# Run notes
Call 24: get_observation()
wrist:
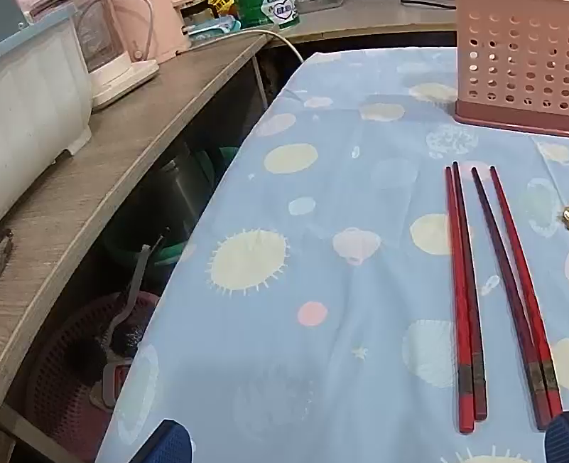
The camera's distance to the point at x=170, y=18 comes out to 29.3 in.
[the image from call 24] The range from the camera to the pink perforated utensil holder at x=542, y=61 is 13.5 in.
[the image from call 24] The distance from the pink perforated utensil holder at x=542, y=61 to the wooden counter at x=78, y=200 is 18.1 in.
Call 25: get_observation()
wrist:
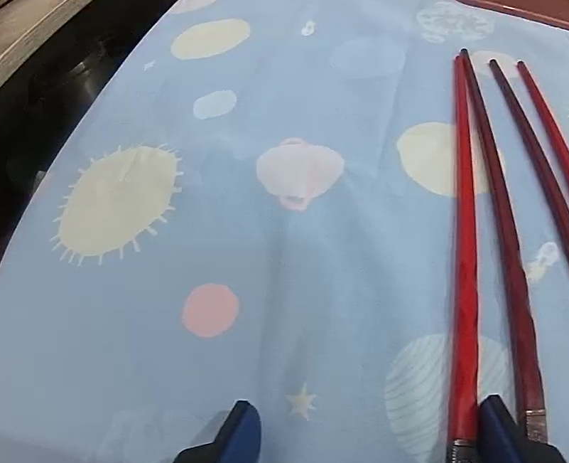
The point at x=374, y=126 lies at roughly 7.4 in from the camera.
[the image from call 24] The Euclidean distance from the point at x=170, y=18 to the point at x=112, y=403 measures 26.5 in.
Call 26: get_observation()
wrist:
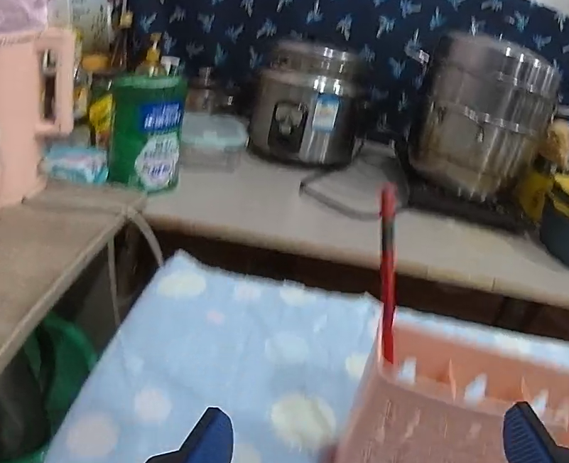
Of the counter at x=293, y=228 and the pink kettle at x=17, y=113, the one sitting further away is the counter.
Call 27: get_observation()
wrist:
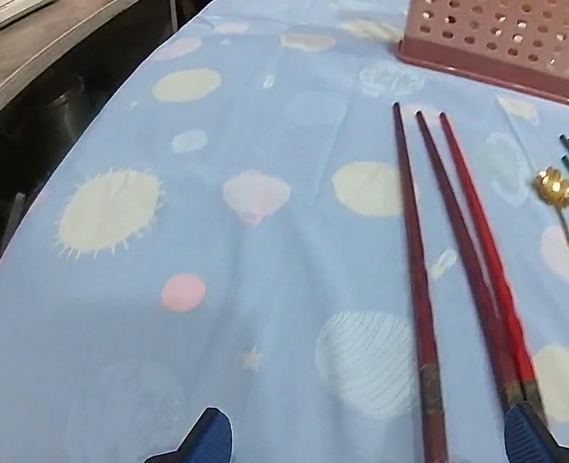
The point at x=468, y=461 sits 5.0 in from the camera.
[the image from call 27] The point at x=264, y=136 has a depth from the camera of 10.5 in.
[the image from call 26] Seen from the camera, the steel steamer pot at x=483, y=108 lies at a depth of 28.7 in.
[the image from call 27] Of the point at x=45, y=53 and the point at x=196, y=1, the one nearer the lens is the point at x=45, y=53.
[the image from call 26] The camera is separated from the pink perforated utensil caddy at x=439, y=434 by 9.6 in.
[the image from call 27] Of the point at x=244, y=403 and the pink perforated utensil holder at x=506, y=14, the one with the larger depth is the pink perforated utensil holder at x=506, y=14.
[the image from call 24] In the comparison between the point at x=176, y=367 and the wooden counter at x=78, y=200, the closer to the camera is the point at x=176, y=367.
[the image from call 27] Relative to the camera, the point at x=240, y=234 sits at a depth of 8.2 in.
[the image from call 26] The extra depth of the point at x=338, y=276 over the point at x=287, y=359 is 10.1 in.
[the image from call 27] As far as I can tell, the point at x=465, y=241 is 7.8 in from the camera.
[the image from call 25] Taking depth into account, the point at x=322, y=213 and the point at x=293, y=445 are 3.3 in apart.
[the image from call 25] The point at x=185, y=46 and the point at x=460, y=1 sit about 7.6 in from each other.
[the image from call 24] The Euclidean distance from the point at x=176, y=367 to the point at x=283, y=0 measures 30.6 in.
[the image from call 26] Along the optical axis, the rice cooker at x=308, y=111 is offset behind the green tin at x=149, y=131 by 8.0 in.
